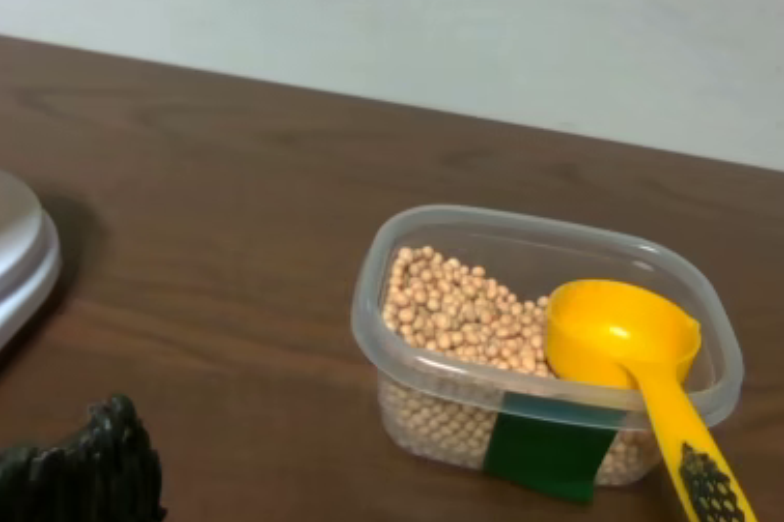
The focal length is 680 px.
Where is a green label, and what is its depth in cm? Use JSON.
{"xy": [544, 454], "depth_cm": 26.8}
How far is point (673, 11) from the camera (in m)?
0.575
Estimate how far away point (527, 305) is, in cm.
30.9
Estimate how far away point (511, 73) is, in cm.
60.3
